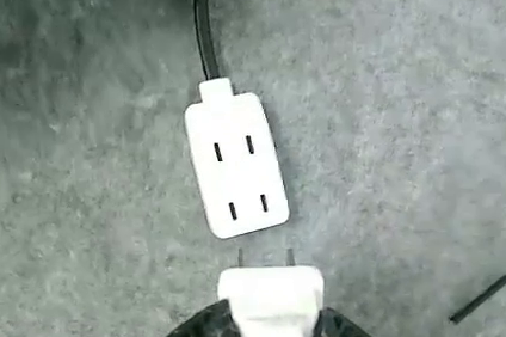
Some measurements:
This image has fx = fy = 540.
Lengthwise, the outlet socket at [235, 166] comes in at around 2.2 inches.
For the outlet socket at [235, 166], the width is 1.2 inches.
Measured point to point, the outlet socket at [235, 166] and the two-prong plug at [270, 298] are 3.2 inches apart.
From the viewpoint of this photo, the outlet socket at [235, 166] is 7.7 inches away.
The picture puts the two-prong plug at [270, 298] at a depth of 5.0 inches.
